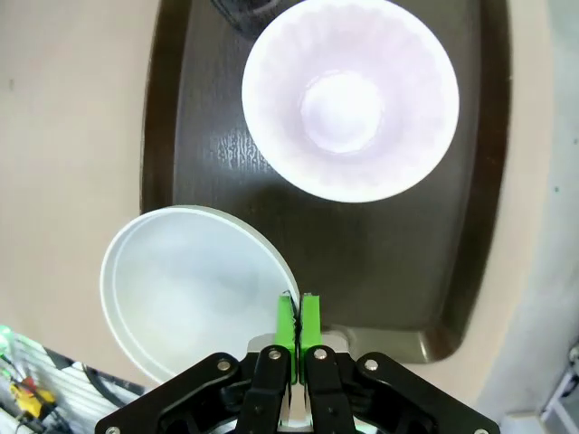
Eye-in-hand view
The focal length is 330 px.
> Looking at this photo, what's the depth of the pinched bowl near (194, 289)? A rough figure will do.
18 cm
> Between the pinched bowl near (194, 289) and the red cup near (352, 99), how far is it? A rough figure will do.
17 cm
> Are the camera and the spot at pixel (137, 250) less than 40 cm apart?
Yes
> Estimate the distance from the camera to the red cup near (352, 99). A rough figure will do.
23 cm
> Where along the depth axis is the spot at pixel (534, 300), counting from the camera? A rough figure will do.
115 cm
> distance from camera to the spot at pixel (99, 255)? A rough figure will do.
29 cm
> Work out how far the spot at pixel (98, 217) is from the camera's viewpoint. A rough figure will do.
28 cm
